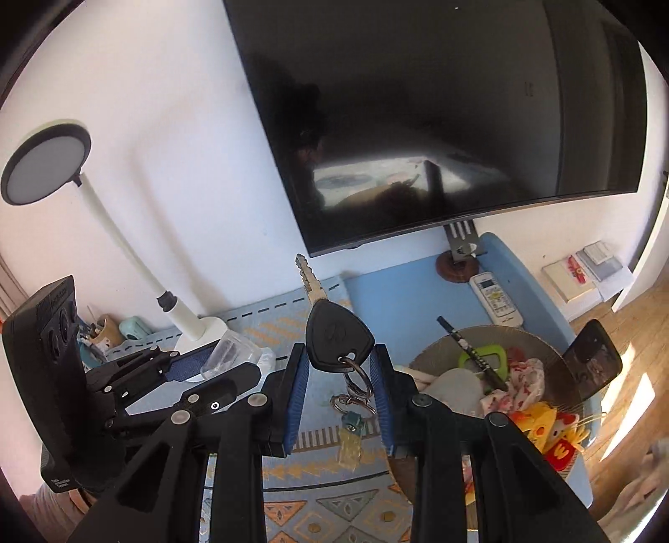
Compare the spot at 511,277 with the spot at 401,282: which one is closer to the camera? The spot at 511,277.
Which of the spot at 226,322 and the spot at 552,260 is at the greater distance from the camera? The spot at 552,260.
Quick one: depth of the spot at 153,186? 32 cm.
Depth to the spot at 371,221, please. 33 cm.
